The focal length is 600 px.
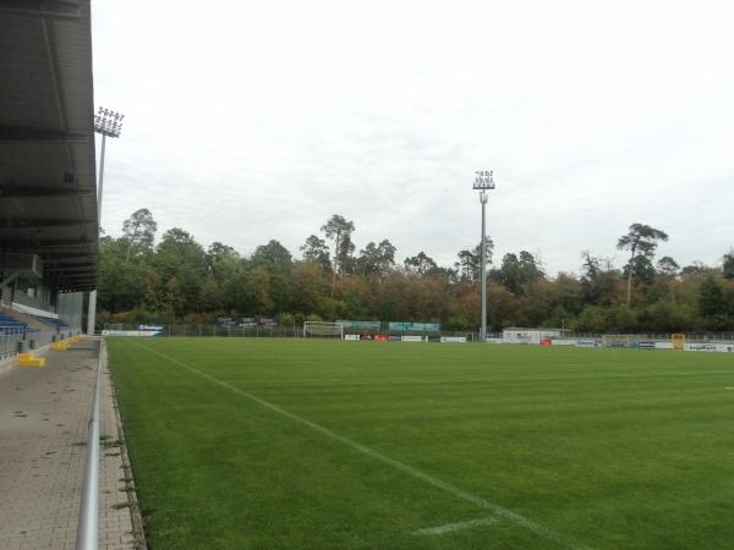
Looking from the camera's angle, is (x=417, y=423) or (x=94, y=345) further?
(x=94, y=345)

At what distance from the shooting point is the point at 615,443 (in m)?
9.07

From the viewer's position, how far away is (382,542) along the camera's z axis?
15.9ft

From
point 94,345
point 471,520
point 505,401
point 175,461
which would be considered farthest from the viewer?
point 94,345

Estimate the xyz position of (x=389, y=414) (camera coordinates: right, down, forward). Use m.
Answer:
(0.44, 2.72, 11.59)

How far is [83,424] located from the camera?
10.1 meters

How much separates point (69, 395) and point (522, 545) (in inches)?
478

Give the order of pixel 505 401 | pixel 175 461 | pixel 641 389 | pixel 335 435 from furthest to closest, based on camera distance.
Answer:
pixel 641 389 → pixel 505 401 → pixel 335 435 → pixel 175 461

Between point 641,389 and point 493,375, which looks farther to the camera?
point 493,375

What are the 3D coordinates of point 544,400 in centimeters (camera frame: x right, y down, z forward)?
(421, 297, 1414)

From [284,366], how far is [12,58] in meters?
16.7

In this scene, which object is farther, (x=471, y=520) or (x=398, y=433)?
(x=398, y=433)

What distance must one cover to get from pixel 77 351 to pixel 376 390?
22.8 m

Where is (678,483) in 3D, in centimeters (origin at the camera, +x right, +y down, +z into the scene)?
(355, 238, 681)

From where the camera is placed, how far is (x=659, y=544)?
488cm

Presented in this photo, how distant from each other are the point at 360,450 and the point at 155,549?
13.1 feet

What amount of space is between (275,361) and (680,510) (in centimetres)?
2254

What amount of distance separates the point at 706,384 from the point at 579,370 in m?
5.21

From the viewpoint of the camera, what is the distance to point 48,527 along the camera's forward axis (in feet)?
16.9

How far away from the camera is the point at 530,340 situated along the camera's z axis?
77000 mm

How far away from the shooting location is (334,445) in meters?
8.60

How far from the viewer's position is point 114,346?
130ft

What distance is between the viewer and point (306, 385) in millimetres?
16781
